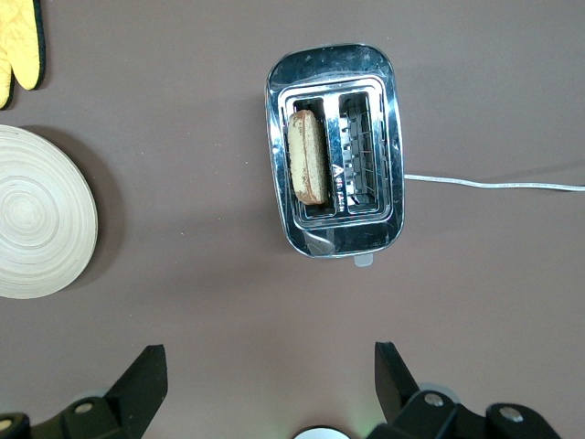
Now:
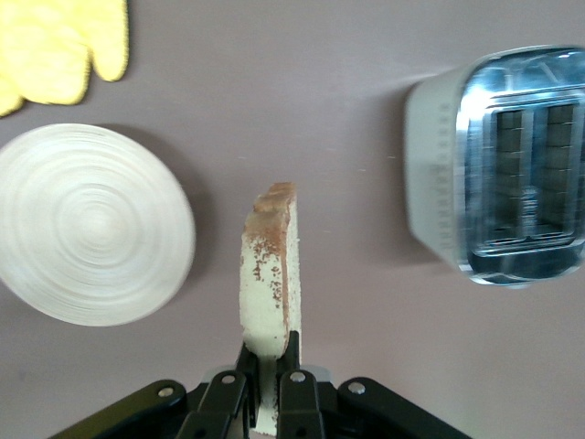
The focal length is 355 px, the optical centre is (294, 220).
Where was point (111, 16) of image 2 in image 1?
[27, 36]
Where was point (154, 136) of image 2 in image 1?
[69, 136]
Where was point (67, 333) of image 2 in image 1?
[3, 308]
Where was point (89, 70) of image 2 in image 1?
[10, 81]
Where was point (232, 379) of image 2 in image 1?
on the gripper
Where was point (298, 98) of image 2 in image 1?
[186, 100]
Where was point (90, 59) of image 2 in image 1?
[11, 72]
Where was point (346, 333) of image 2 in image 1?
[245, 314]
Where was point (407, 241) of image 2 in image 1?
hidden
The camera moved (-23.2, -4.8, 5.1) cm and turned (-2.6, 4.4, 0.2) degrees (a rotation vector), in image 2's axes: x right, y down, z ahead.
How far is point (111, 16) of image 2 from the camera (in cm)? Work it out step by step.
Same point in image 1: (27, 36)
Lens distortion: small
Corrected for the turn = (27, 36) rotated by (2.6, -4.4, -0.2) degrees = (-27, 3)
Parallax in x = -27 − 111 = -138 px
Pixels from centre = -27 − 294 = -321 px
Depth = (focal length × move right − pixels from centre × move ahead) / parallax = (355 × (-23.2) − (-321) × 5.1) / (-138) = (-8236 − (-1637.1)) / (-138) = -6598.9 / (-138) = 47.8 cm
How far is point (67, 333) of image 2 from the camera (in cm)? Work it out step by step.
Same point in image 1: (3, 308)
Lens distortion: small
Corrected for the turn = (3, 308) rotated by (2.6, -4.4, -0.2) degrees = (-42, 298)
Parallax in x = -42 − 67 = -109 px
Pixels from centre = -42 − 294 = -336 px
Depth = (focal length × move right − pixels from centre × move ahead) / parallax = (355 × (-23.2) − (-336) × 5.1) / (-109) = (-8236 − (-1713.6)) / (-109) = -6522.4 / (-109) = 59.8 cm
